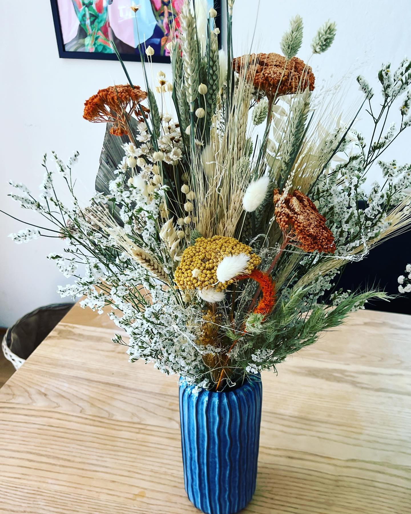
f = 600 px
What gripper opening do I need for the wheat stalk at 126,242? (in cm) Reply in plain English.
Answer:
roughly 1.5 centimetres
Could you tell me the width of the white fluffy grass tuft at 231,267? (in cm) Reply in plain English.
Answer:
Maybe 2.2 centimetres.
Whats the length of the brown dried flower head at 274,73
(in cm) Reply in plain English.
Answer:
Somewhere around 9.2 centimetres.
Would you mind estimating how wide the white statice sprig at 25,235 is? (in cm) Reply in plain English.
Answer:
Approximately 1.6 centimetres.
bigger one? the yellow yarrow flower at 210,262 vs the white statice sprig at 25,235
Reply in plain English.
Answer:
The yellow yarrow flower, in real size.
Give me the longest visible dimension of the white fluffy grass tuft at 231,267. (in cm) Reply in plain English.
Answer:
My estimate is 4.0 centimetres.
